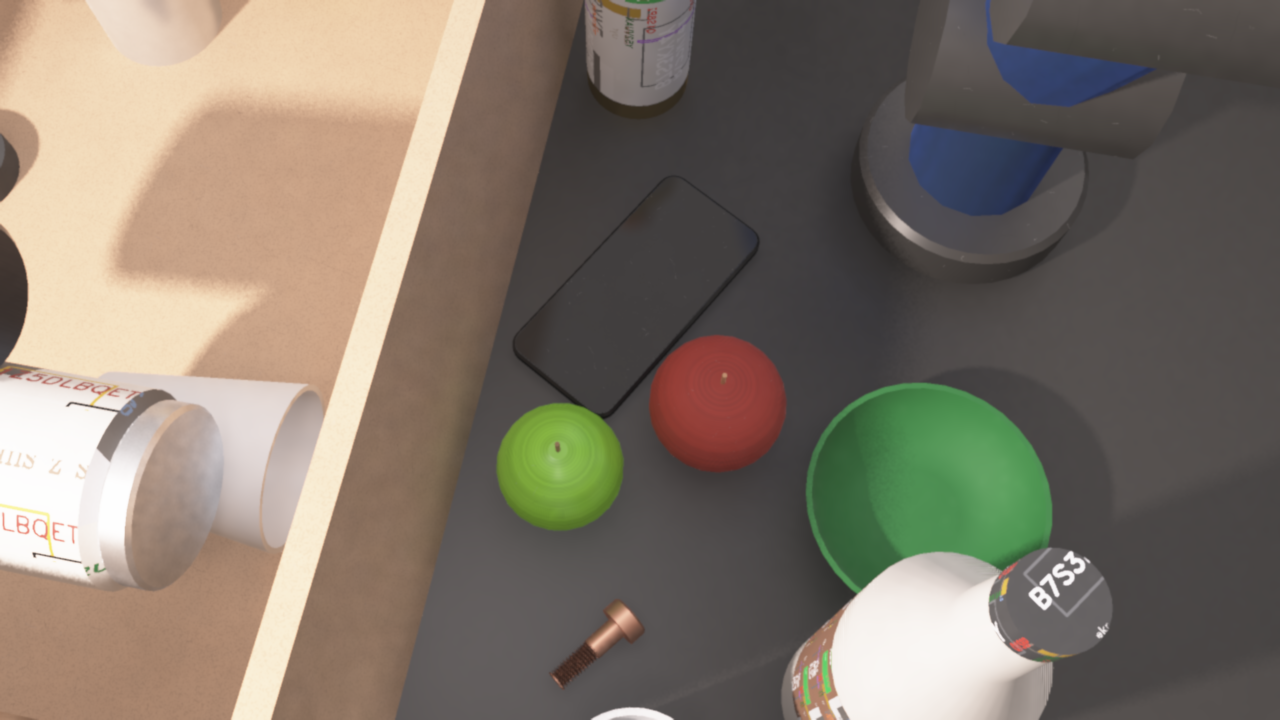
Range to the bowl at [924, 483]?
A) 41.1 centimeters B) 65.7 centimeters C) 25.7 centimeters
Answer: B) 65.7 centimeters
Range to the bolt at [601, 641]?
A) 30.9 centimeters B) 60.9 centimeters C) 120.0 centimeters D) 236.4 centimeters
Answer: B) 60.9 centimeters
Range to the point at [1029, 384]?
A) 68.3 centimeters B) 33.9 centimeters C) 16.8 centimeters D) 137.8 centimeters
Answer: A) 68.3 centimeters
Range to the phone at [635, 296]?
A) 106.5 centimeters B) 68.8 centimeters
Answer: B) 68.8 centimeters
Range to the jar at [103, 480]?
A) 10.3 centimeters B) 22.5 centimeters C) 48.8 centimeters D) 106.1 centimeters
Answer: C) 48.8 centimeters
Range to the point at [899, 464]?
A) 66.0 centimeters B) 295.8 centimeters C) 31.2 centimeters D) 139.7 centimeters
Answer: A) 66.0 centimeters
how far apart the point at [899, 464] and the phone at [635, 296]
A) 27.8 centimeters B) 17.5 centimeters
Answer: B) 17.5 centimeters
